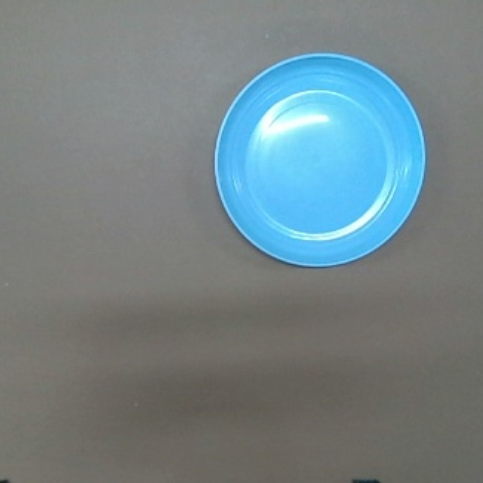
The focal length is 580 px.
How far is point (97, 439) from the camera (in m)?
0.617
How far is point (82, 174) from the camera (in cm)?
56.8
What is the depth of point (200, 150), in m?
0.563
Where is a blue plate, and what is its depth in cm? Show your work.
Position in the image: (322, 157)
Edges: (320, 54), (320, 267)
Size in pixels = 267 - 54 = 213 px
Real size ≈ 19.8 cm
Depth = focal length × real size / size in pixels = 580 × 19.8 / 213 = 53.9 cm
